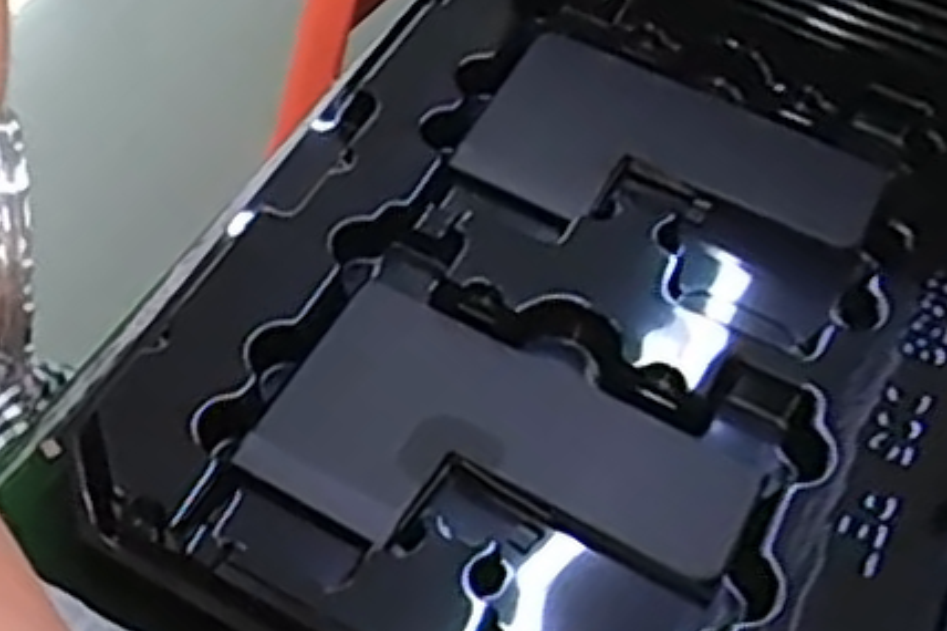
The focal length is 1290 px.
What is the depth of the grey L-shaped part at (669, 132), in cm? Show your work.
Endpoints: (493, 97), (855, 246)
Physical size ≈ 9.7 cm
Size in the image = √((855 − 493)² + (246 − 97)²) = 391 px
Depth = focal length × physical size ÷ size in the image = 1290 × 9.7 ÷ 391 = 32.0 cm
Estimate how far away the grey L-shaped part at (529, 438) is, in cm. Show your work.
Endpoints: (293, 374), (724, 569)
Physical size ≈ 9.8 cm
Size in the image = √((724 − 293)² + (569 − 374)²) = 473 px
Depth = focal length × physical size ÷ size in the image = 1290 × 9.8 ÷ 473 = 26.7 cm
